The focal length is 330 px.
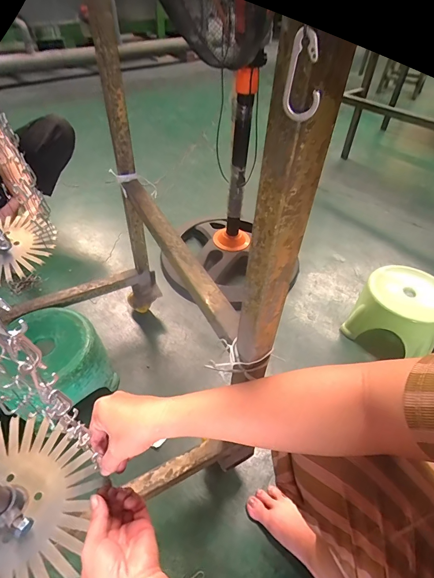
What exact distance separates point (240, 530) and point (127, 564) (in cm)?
37.8

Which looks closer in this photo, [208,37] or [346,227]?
[208,37]

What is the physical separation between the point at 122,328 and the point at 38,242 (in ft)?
1.077

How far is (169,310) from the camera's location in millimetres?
960

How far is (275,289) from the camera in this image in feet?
0.924

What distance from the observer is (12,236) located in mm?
676

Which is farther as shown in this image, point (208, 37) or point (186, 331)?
point (186, 331)

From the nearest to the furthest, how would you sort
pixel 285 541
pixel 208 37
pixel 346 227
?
pixel 285 541 < pixel 208 37 < pixel 346 227

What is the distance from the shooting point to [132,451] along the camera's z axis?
1.097ft

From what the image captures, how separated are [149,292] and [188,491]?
1.558 feet

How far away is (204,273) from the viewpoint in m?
0.463

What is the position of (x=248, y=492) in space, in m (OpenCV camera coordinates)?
(0.063, 0.403, 0.643)

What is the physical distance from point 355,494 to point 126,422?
0.807 ft

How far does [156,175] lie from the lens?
1480mm

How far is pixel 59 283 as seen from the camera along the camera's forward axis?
1.021 metres

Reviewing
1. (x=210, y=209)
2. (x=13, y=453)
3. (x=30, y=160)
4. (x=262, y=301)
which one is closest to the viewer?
(x=262, y=301)

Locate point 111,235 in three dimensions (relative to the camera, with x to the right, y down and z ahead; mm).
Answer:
(-396, -203, 1220)

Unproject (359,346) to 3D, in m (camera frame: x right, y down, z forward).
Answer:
(0.399, 0.160, 0.913)

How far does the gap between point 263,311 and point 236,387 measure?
94 mm

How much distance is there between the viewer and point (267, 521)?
1.951 feet

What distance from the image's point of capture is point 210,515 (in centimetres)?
62.2

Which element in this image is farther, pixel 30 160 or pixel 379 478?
pixel 30 160

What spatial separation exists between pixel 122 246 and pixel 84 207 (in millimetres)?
344
